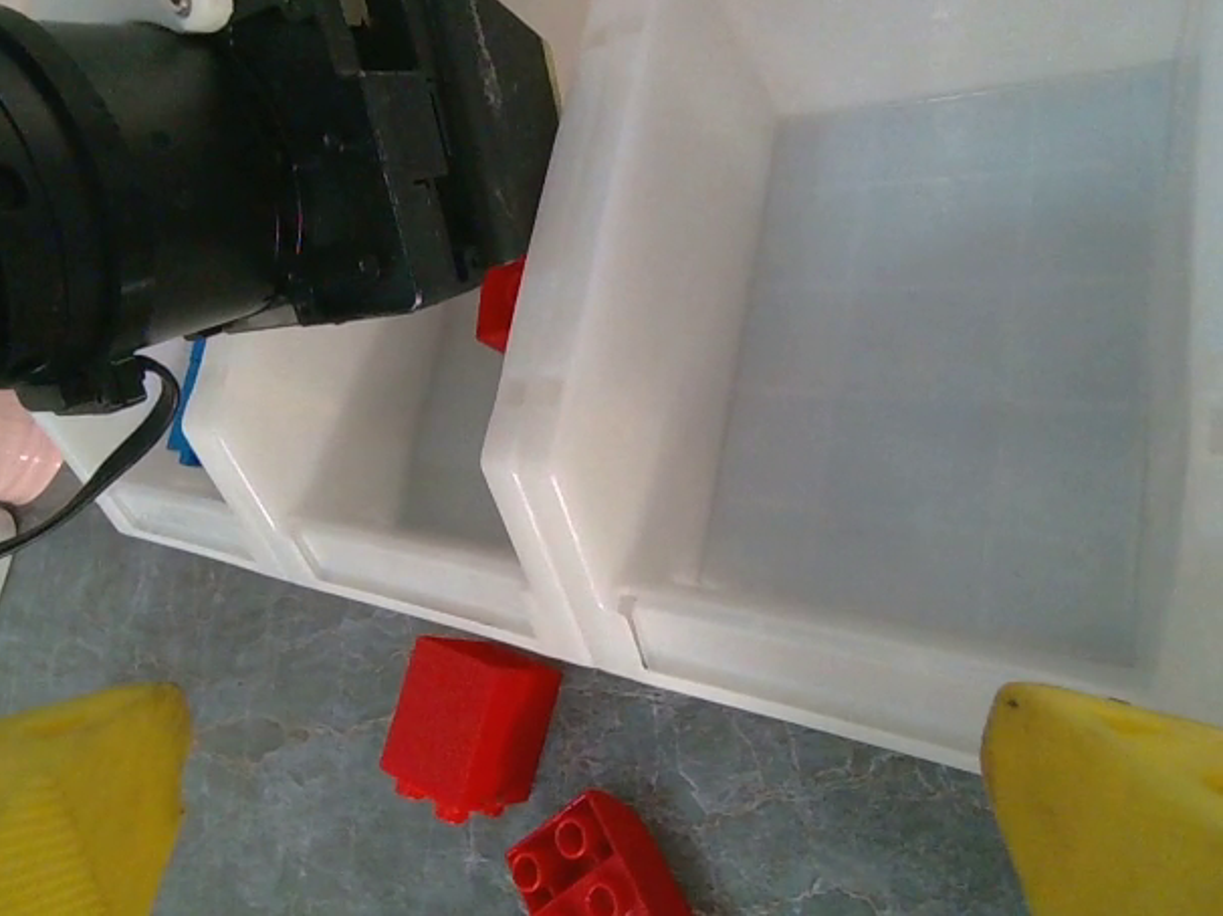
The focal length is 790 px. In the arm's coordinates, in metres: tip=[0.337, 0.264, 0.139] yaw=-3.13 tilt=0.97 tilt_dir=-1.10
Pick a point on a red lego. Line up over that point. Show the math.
Red lego: pixel (477, 705)
Where the gripper would land: (818, 725)
Error right in the picture ≈ -0.092 m
Error up in the picture ≈ 0.006 m
Picture right, in the arm's axes = (cos(yaw), sin(yaw)) = (cos(-3.13), sin(-3.13)) = (-1.000, -0.012)
Picture up, in the arm's axes = (-sin(yaw), cos(yaw)) = (0.012, -1.000)
Move = error right * picture right + error up * picture up = -0.092 * (-1.000, -0.012) + 0.006 * (0.012, -1.000) = (0.092, -0.005) m
Target = tip + move = (0.337, 0.264) + (0.092, -0.005) = (0.429, 0.259) m
Distance to move = sqrt(0.092^2 + (-0.005)^2) = 0.092 m
Lined up to begin with (within 0.02 m)? 0.092 >= 0.02, so no
